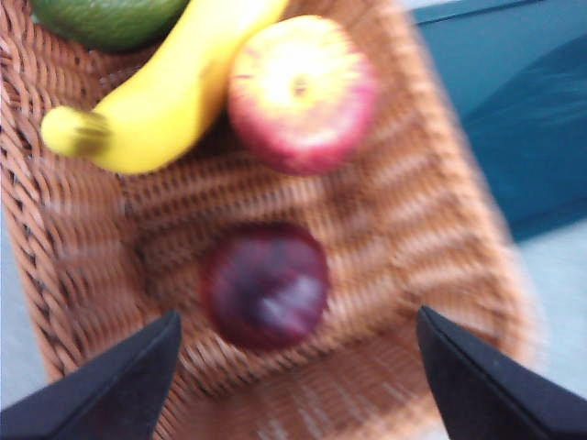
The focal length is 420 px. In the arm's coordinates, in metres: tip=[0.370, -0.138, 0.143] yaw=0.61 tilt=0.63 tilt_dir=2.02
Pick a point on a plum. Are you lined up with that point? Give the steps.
Plum: at (267, 287)
Where the gripper would land if lowered vertically: (290, 324)
Gap right in the image: about -0.009 m
Gap up in the image: about 0.015 m
Image right, in the arm's axes = (cos(yaw), sin(yaw)) = (cos(0.61), sin(0.61)) = (0.820, 0.573)
Image up, in the arm's axes = (-sin(yaw), cos(yaw)) = (-0.573, 0.820)
Move = gap right * image right + gap up * image up = -0.009 * (0.820, 0.573) + 0.015 * (-0.573, 0.820) = (-0.016, 0.007) m
Target = tip + move = (0.370, -0.138) + (-0.016, 0.007) = (0.354, -0.131) m
Distance to move = sqrt((-0.016)^2 + 0.007^2) = 0.017 m
Lined up (within 0.02 m)? 0.017 < 0.02, so yes
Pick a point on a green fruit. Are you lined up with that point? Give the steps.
Green fruit: at (111, 18)
Where the gripper would land if lowered vertically: (290, 324)
Gap right in the image: about -0.085 m
Gap up in the image: about 0.145 m
Image right, in the arm's axes = (cos(yaw), sin(yaw)) = (cos(0.61), sin(0.61)) = (0.820, 0.573)
Image up, in the arm's axes = (-sin(yaw), cos(yaw)) = (-0.573, 0.820)
Move = gap right * image right + gap up * image up = -0.085 * (0.820, 0.573) + 0.145 * (-0.573, 0.820) = (-0.153, 0.070) m
Target = tip + move = (0.370, -0.138) + (-0.153, 0.070) = (0.217, -0.068) m
Distance to move = sqrt((-0.153)^2 + 0.070^2) = 0.168 m
Lined up (within 0.02 m)? 0.168 >= 0.02, so no
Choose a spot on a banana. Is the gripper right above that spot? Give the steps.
Banana: at (166, 102)
Where the gripper would land if lowered vertically: (290, 324)
Gap right in the image: about -0.054 m
Gap up in the image: about 0.097 m
Image right, in the arm's axes = (cos(yaw), sin(yaw)) = (cos(0.61), sin(0.61)) = (0.820, 0.573)
Image up, in the arm's axes = (-sin(yaw), cos(yaw)) = (-0.573, 0.820)
Move = gap right * image right + gap up * image up = -0.054 * (0.820, 0.573) + 0.097 * (-0.573, 0.820) = (-0.100, 0.049) m
Target = tip + move = (0.370, -0.138) + (-0.100, 0.049) = (0.270, -0.089) m
Distance to move = sqrt((-0.100)^2 + 0.049^2) = 0.111 m
Lined up (within 0.02 m)? 0.111 >= 0.02, so no
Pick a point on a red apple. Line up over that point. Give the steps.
Red apple: at (302, 92)
Where the gripper would land if lowered vertically: (290, 324)
Gap right in the image: about 0.005 m
Gap up in the image: about 0.098 m
Image right, in the arm's axes = (cos(yaw), sin(yaw)) = (cos(0.61), sin(0.61)) = (0.820, 0.573)
Image up, in the arm's axes = (-sin(yaw), cos(yaw)) = (-0.573, 0.820)
Move = gap right * image right + gap up * image up = 0.005 * (0.820, 0.573) + 0.098 * (-0.573, 0.820) = (-0.052, 0.083) m
Target = tip + move = (0.370, -0.138) + (-0.052, 0.083) = (0.318, -0.055) m
Distance to move = sqrt((-0.052)^2 + 0.083^2) = 0.098 m
Lined up before the move (within 0.02 m)? 0.098 >= 0.02, so no
